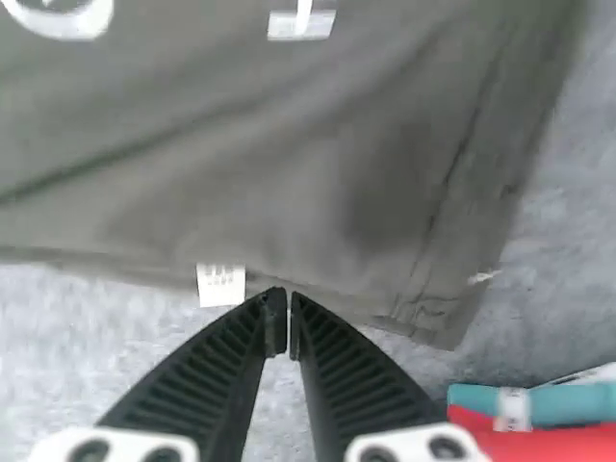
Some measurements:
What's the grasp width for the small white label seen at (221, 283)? 18 millimeters
